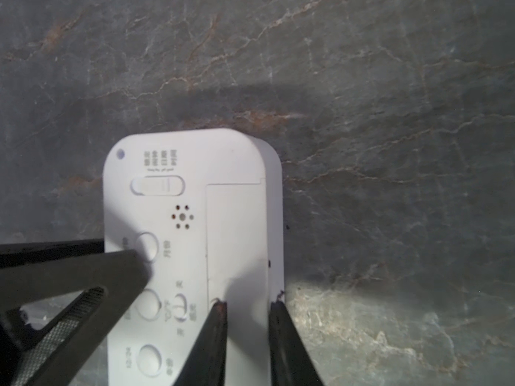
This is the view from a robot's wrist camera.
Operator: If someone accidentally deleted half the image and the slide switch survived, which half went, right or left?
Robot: right
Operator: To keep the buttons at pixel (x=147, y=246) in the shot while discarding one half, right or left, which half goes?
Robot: right
